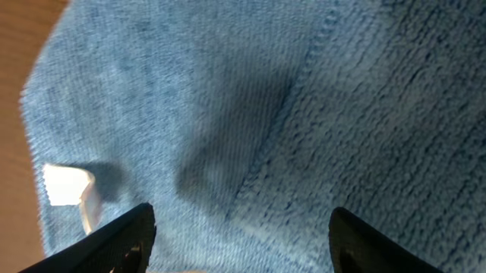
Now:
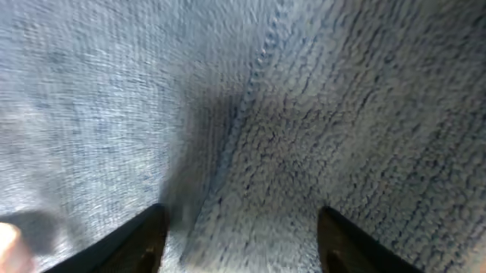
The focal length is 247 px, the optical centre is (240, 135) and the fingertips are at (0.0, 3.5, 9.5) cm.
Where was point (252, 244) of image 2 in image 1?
[293, 205]
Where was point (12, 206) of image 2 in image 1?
[89, 156]
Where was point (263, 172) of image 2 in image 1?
[311, 139]
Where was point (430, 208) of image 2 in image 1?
[479, 187]
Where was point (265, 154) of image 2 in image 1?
[314, 122]
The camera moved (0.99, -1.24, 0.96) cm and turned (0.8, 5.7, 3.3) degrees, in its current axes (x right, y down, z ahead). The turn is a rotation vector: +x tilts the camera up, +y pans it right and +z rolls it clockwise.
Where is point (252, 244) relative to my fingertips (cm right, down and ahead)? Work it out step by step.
Same point in image 1: (293, 205)
Lens distortion: small
With the camera's turn undone = (293, 205) rotated by (-0.8, -5.7, -3.3) degrees = (272, 205)
Shift in y = 205 - 244 = -39 px
Pixels from centre = 205 - 135 = 70 px
Depth = (focal length * move down - pixels from centre * move ahead) / shift = (247 * (-1.24) - 70 * 0.96) / (-39) = (-306.28 - 67.2) / (-39) = -373.48 / (-39) = 9.6 cm
Right of the camera = (x - centre x) * depth / focal length = (252 - 240) * 9.6 / 247 = 0.5 cm
Down from the camera = (y - centre y) * depth / focal length = (244 - 135) * 9.6 / 247 = 4.2 cm
Offset = (right, down, depth) - fingertips = (0.5, 4.2, 9.6) - (0.0, 3.5, 9.5) = (0.5, 0.7, 0.1) cm
Between the fingers? yes
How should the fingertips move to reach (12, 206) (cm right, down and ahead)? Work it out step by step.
Same point in image 1: (89, 156)
Lens distortion: small
With the camera's turn undone = (89, 156) rotated by (-0.8, -5.7, -3.3) degrees = (54, 171)
Shift in x = 54 - 12 = 42 px
Pixels from centre = 54 - 240 = -186 px
Depth = (focal length * move right - pixels from centre * move ahead) / shift = (247 * 0.99 - (-186) * 0.96) / 42 = (244.53 - (-178.56)) / 42 = 423.09 / 42 = 10.1 cm
Right of the camera = (x - centre x) * depth / focal length = (12 - 240) * 10.1 / 247 = -9.3 cm
Down from the camera = (y - centre y) * depth / focal length = (206 - 135) * 10.1 / 247 = 2.9 cm
Offset = (right, down, depth) - fingertips = (-9.3, 2.9, 10.1) - (0.0, 3.5, 9.5) = (-9.3, -0.6, 0.6) cm
Between the fingers? no
